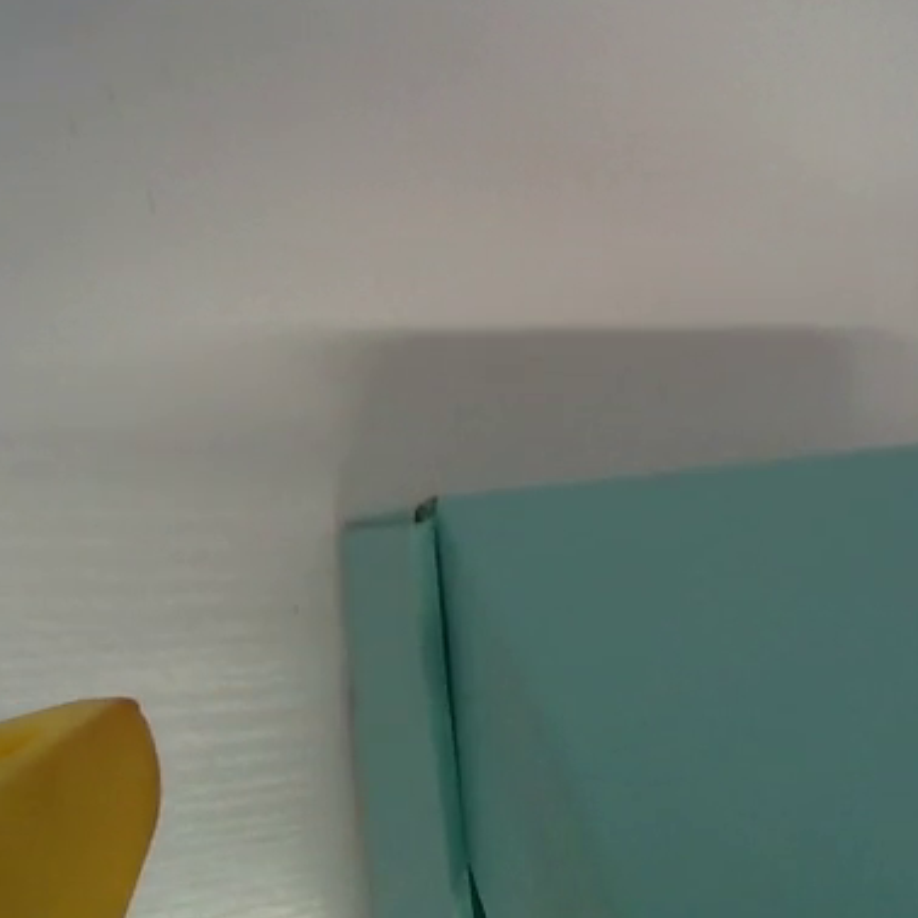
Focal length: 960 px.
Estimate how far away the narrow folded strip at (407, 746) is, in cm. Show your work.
Actual size ≈ 2.1 cm
Endpoints: (353, 752), (453, 742)
Size in the image = sqrt((453 - 353)^2 + (752 - 742)^2) = 100 px
Depth = focal length * actual size / size in the image = 960 * 2.1 / 100 = 20.2 cm
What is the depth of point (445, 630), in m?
0.189
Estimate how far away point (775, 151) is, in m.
0.251
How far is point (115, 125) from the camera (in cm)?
16.9
